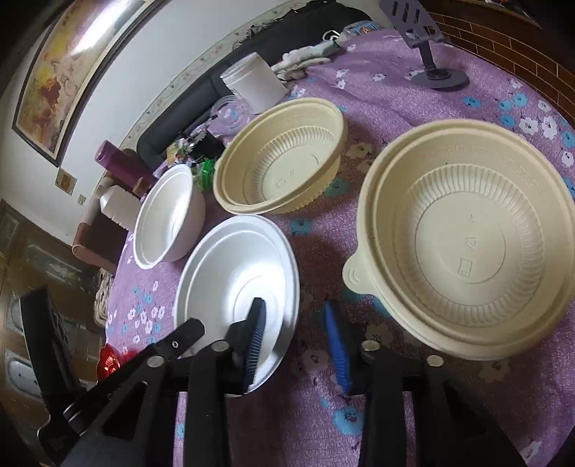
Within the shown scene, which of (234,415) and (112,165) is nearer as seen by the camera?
(234,415)

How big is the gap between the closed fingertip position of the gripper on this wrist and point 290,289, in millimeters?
17

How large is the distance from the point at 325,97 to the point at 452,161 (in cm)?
22.8

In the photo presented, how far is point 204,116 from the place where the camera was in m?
1.19

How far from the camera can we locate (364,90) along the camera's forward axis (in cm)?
23.5

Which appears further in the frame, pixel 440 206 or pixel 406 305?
pixel 440 206

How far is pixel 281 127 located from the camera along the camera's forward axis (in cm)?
23.9

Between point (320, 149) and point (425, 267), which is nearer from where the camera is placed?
point (425, 267)

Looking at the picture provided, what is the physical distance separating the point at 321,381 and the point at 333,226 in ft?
0.40

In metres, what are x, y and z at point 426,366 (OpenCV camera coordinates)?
(0.050, 0.045, 0.063)

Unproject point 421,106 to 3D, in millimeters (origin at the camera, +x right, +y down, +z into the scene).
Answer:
(138, -151, 172)

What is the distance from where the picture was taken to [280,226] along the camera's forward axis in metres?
0.21

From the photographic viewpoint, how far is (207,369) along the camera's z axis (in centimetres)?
6.4

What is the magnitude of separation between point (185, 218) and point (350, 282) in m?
0.20

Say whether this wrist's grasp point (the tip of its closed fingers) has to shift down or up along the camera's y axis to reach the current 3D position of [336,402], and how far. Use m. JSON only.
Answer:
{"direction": "down", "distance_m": 0.068}

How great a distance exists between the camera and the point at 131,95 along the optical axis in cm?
106.2

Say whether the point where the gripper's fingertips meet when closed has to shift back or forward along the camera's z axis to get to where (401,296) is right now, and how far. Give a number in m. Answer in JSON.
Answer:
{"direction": "back", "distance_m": 0.035}

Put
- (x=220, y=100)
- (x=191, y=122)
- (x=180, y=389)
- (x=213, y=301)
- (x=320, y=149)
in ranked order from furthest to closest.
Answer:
(x=191, y=122)
(x=220, y=100)
(x=320, y=149)
(x=213, y=301)
(x=180, y=389)

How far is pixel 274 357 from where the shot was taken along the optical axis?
0.360 feet

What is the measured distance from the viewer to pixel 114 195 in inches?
13.86

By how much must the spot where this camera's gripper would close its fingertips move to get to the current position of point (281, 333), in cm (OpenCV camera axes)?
(-0.8, 1.0, -1.7)

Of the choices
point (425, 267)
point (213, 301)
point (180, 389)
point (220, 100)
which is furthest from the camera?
point (220, 100)

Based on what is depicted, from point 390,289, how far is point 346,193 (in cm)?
11.6

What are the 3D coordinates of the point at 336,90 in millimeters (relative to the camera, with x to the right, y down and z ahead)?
(65, -235, 266)

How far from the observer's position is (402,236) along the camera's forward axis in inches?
5.42

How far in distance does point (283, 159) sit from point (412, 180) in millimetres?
161

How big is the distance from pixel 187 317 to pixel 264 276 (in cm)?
8.1
